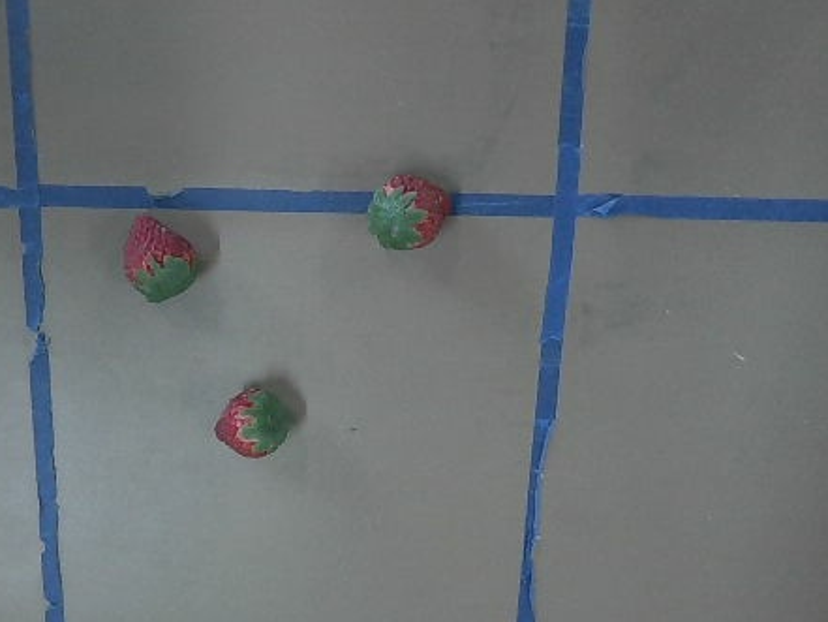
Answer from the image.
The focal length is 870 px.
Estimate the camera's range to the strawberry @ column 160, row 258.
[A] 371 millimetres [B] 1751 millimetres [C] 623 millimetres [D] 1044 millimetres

[A]

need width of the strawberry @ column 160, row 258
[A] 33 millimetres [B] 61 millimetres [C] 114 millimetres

[A]

